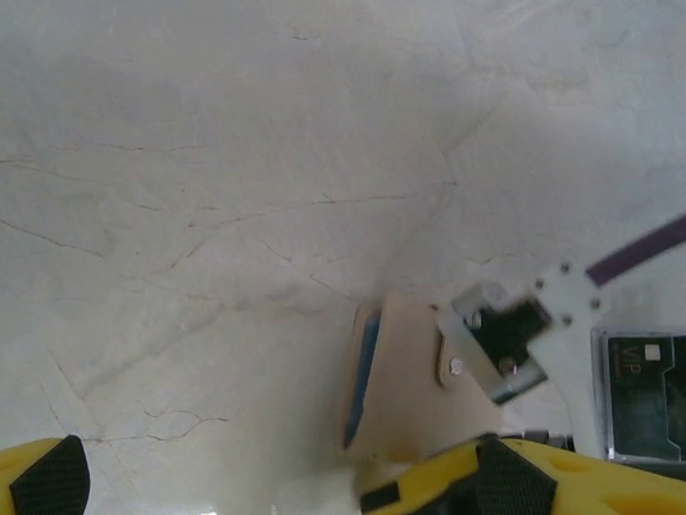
Input: If someone said the camera shows the flat tan wallet @ 408,383 on the gripper's right, would you disagree or agree?
Output: agree
Input: From the camera's view, does the flat tan wallet @ 408,383 add to the count of things on the gripper's left side?
Output: no
